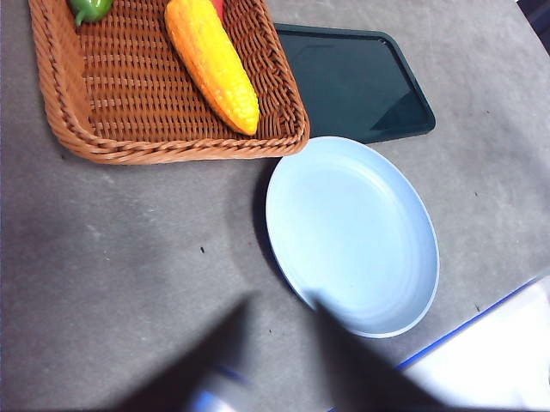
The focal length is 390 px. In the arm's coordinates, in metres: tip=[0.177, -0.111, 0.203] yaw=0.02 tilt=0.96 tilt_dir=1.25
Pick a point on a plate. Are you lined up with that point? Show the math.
Plate: pixel (350, 234)
Where the gripper would land if lowered vertically: (167, 375)
Gap right in the image ≈ 0.164 m
Gap up in the image ≈ 0.140 m
Image right, in the arm's axes = (cos(yaw), sin(yaw)) = (cos(0.02), sin(0.02)) = (1.000, 0.020)
Image up, in the arm's axes = (-sin(yaw), cos(yaw)) = (-0.020, 1.000)
Move = gap right × image right + gap up × image up = 0.164 × (1.000, 0.020) + 0.140 × (-0.020, 1.000) = (0.161, 0.143) m
Target = tip + move = (0.177, -0.111) + (0.161, 0.143) = (0.338, 0.032) m
Distance to move = √(0.161² + 0.143²) = 0.215 m
Lined up (within 0.02 m)? 0.215 ≥ 0.02, so no
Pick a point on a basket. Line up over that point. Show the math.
Basket: pixel (173, 148)
Where the gripper would land if lowered vertically: (167, 375)
Gap right in the image ≈ -0.029 m
Gap up in the image ≈ 0.134 m
Image right, in the arm's axes = (cos(yaw), sin(yaw)) = (cos(0.02), sin(0.02)) = (1.000, 0.020)
Image up, in the arm's axes = (-sin(yaw), cos(yaw)) = (-0.020, 1.000)
Move = gap right × image right + gap up × image up = -0.029 × (1.000, 0.020) + 0.134 × (-0.020, 1.000) = (-0.032, 0.133) m
Target = tip + move = (0.177, -0.111) + (-0.032, 0.133) = (0.145, 0.022) m
Distance to move = √((-0.032)² + 0.133²) = 0.137 m
Lined up before the move (within 0.02 m)? 0.137 ≥ 0.02, so no
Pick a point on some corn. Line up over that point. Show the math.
Corn: pixel (212, 63)
Where the gripper would land if lowered vertically: (167, 375)
Gap right in the image ≈ -0.008 m (measured in the arm's xy plane; from this camera angle, the point appears right of the landing spot)
Gap up in the image ≈ 0.236 m
Image right, in the arm's axes = (cos(yaw), sin(yaw)) = (cos(0.02), sin(0.02)) = (1.000, 0.020)
Image up, in the arm's axes = (-sin(yaw), cos(yaw)) = (-0.020, 1.000)
Move = gap right × image right + gap up × image up = -0.008 × (1.000, 0.020) + 0.236 × (-0.020, 1.000) = (-0.013, 0.236) m
Target = tip + move = (0.177, -0.111) + (-0.013, 0.236) = (0.164, 0.125) m
Distance to move = √((-0.013)² + 0.236²) = 0.236 m
Lined up before the move (within 0.02 m)? 0.236 ≥ 0.02, so no
